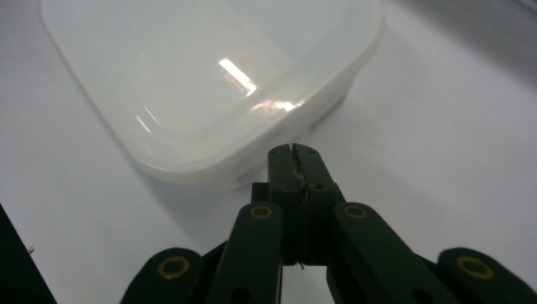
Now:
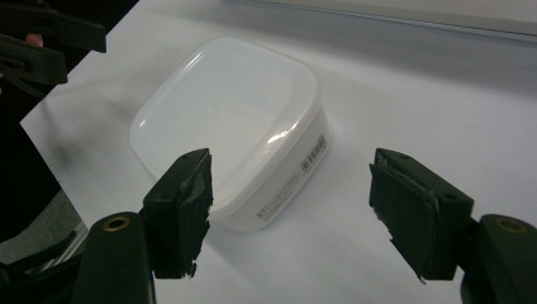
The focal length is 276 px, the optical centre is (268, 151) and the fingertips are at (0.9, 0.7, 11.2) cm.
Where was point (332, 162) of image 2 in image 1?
[338, 123]
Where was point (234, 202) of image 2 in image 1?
[219, 167]
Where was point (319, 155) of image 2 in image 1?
[331, 114]
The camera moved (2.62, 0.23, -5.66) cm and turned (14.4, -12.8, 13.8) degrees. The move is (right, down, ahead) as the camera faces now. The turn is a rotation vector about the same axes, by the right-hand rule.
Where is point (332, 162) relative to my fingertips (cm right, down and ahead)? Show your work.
Same point in image 1: (338, 123)
Lens distortion: small
With the camera's turn undone = (338, 123) rotated by (-14.4, 12.8, -13.8) degrees = (407, 168)
Shift in x = 407 − 332 = 75 px
Pixels from centre = 407 − 268 = 139 px
Depth = (focal length × move right − pixels from centre × move ahead) ÷ shift = (276 × 2.62 − 139 × (-5.66)) ÷ 75 = (723.12 − (-786.74)) ÷ 75 = 1509.86 ÷ 75 = 20.1 cm
Right of the camera = (x − centre x) × depth ÷ focal length = (332 − 268) × 20.1 ÷ 276 = 4.7 cm
Down from the camera = (y − centre y) × depth ÷ focal length = (162 − 151) × 20.1 ÷ 276 = 0.8 cm
Offset = (right, down, depth) − fingertips = (4.7, 0.8, 20.1) − (0.9, 0.7, 11.2) = (3.8, 0.1, 8.9) cm
Would the fingertips close on that exact spot? no
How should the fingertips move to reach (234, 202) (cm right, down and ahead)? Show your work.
Same point in image 1: (219, 167)
Lens distortion: small
With the camera's turn undone = (219, 167) rotated by (-14.4, 12.8, -13.8) degrees = (294, 242)
Shift in x = 294 − 234 = 60 px
Pixels from centre = 294 − 268 = 26 px
Depth = (focal length × move right − pixels from centre × move ahead) ÷ shift = (276 × 2.62 − 26 × (-5.66)) ÷ 60 = (723.12 − (-147.16)) ÷ 60 = 870.28 ÷ 60 = 14.5 cm
Right of the camera = (x − centre x) × depth ÷ focal length = (234 − 268) × 14.5 ÷ 276 = -1.8 cm
Down from the camera = (y − centre y) × depth ÷ focal length = (202 − 151) × 14.5 ÷ 276 = 2.7 cm
Offset = (right, down, depth) − fingertips = (-1.8, 2.7, 14.5) − (0.9, 0.7, 11.2) = (-2.7, 2.0, 3.3) cm
Would the fingertips close on that exact spot? no
